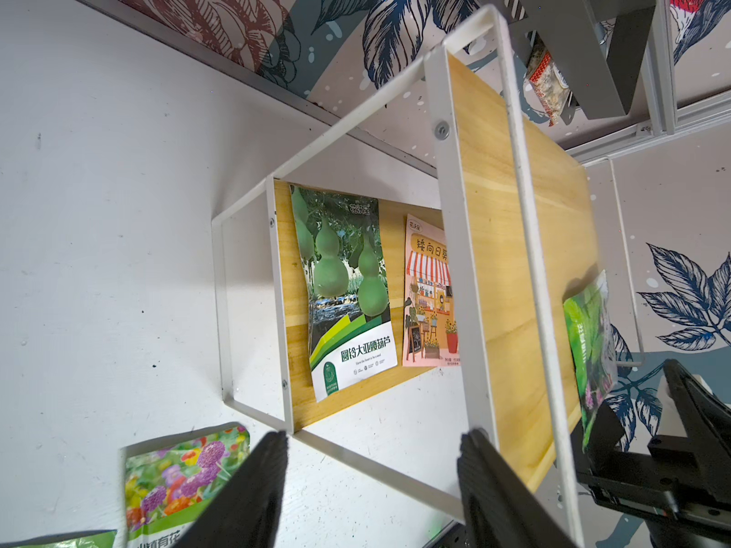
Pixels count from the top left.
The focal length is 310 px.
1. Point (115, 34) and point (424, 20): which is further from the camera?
Point (424, 20) is more distant.
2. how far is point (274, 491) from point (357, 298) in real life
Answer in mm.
My estimate is 220 millimetres.
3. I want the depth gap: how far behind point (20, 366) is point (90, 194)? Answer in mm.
Point (90, 194) sits 42 millimetres further back.
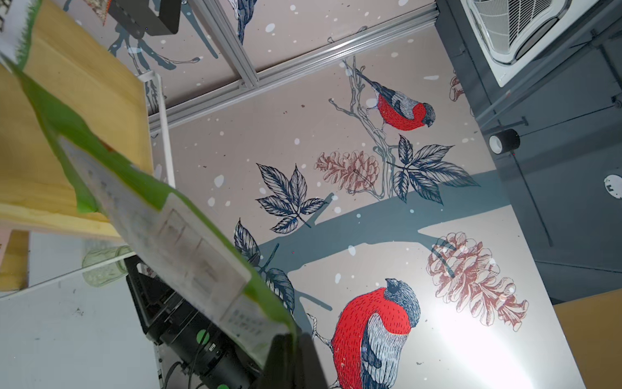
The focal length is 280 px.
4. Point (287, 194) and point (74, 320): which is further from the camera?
Point (287, 194) is more distant.
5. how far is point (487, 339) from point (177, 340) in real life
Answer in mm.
My estimate is 688 millimetres.
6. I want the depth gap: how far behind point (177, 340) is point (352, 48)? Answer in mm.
Point (352, 48) sits 462 millimetres further back.
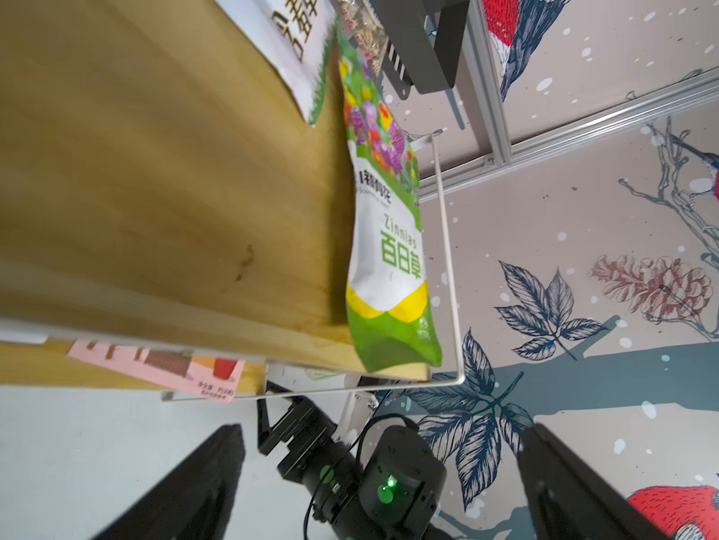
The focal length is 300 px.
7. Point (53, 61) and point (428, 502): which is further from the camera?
Point (428, 502) is more distant.
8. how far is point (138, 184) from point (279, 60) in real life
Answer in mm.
My estimate is 84 millimetres.
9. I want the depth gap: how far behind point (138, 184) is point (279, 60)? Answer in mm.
Point (279, 60) sits 52 millimetres further back.
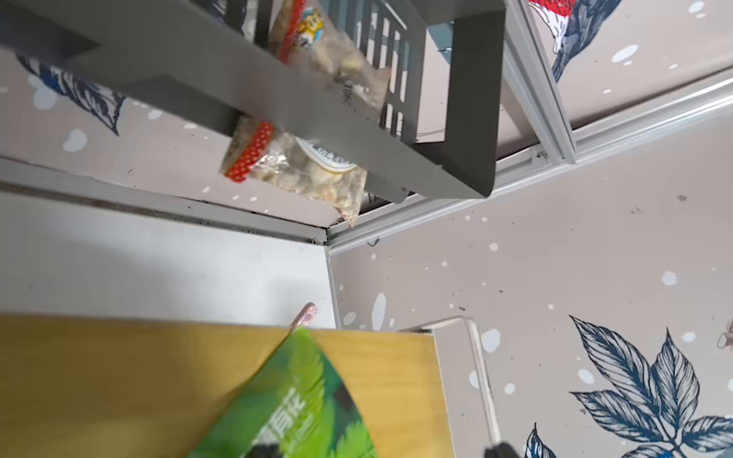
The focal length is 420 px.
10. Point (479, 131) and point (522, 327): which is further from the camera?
Point (522, 327) is more distant.
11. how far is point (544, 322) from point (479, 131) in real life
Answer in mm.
My estimate is 445 millimetres.
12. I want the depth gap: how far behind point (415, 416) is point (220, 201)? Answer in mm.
Point (220, 201) sits 413 millimetres further back.
